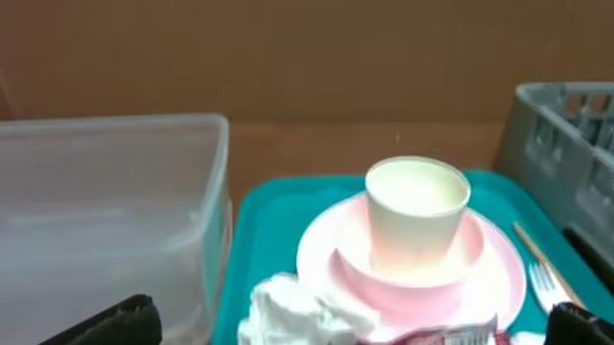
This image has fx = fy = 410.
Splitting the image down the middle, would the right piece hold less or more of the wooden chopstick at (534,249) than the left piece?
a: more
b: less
a
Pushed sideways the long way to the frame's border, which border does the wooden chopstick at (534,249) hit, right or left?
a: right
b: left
b
